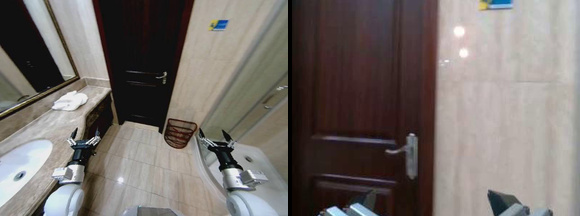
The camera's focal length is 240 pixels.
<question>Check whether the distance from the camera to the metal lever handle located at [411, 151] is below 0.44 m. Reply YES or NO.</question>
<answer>NO</answer>
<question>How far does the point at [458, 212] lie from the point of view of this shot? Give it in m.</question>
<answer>Around 0.896 m</answer>
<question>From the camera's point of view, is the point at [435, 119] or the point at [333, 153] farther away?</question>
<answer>The point at [333, 153]</answer>
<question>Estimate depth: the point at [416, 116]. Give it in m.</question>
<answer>Around 1.020 m</answer>
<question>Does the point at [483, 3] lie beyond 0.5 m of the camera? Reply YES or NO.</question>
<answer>YES</answer>
